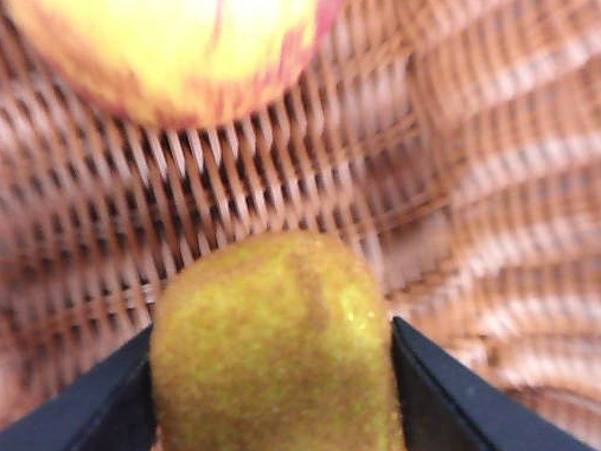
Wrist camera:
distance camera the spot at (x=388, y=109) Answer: 17.1 cm.
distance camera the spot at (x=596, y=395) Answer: 14.3 cm.
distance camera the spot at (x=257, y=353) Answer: 9.5 cm.
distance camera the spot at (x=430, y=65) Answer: 15.7 cm.
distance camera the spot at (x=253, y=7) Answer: 10.3 cm.
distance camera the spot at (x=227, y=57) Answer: 10.8 cm.
